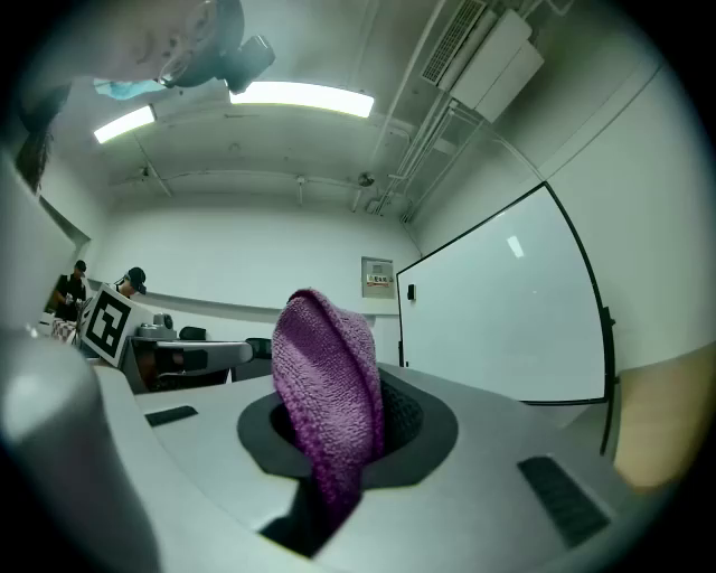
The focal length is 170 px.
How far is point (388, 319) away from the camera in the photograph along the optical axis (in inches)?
81.46

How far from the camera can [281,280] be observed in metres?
1.862

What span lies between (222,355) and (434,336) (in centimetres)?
109.8

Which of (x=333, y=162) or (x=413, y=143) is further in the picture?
(x=333, y=162)

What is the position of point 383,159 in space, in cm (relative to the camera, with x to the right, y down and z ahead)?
(38.6, -158.6, 189.5)

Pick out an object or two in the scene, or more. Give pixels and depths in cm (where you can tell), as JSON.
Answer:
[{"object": "cloth", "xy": [328, 385]}, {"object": "whiteboard", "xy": [505, 326], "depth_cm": 59.6}]

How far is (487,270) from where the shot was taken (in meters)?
0.717

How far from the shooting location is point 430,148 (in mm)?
1529

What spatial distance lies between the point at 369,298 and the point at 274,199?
6.390 ft

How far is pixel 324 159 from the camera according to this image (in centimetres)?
187.1

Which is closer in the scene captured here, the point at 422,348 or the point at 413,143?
the point at 422,348

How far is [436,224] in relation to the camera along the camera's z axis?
204.4 cm

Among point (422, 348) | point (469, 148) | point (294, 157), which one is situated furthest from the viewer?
point (294, 157)

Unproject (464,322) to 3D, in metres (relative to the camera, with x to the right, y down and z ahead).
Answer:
(0.602, 0.227, 0.798)

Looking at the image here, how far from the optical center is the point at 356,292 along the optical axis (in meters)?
2.032

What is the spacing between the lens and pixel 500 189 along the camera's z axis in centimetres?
115.5

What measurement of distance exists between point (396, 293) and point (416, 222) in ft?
3.891

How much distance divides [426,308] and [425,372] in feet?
1.399
